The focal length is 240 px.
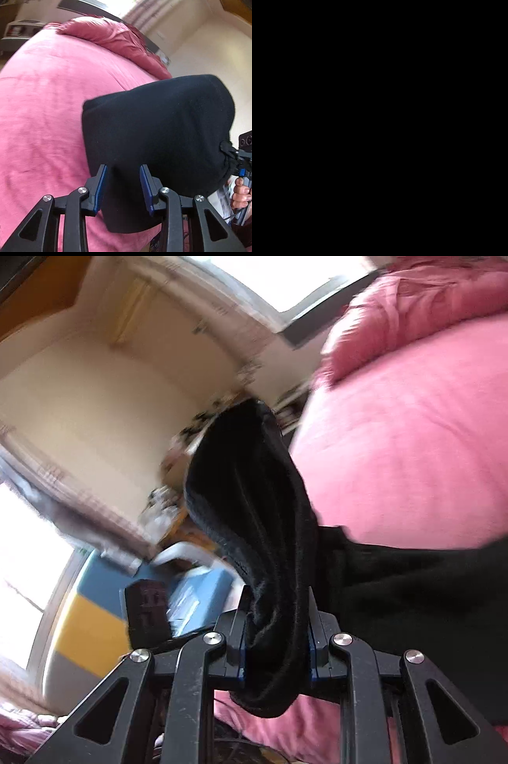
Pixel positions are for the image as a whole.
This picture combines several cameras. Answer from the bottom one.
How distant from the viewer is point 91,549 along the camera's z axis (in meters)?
1.285

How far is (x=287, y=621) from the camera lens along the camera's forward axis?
0.085 m

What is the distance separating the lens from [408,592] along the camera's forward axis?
22.2 cm

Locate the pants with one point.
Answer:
[262,538]

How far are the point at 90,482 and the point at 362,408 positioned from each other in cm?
189.2

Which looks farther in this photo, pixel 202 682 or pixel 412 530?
pixel 412 530

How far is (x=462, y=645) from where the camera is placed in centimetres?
14.5

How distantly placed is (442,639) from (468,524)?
15.5cm

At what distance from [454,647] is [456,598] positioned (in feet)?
0.176

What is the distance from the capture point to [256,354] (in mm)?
1771

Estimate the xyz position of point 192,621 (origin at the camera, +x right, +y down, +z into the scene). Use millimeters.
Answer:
(-281, 480, 954)

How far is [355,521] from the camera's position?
395 millimetres

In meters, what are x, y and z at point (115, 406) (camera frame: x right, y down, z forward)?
(-1.333, -1.004, 1.872)

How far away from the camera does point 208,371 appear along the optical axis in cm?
212.6

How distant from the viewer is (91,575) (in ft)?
3.827

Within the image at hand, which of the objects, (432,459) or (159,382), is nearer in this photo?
(432,459)

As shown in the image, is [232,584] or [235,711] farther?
[232,584]

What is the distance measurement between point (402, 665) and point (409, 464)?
41.1cm
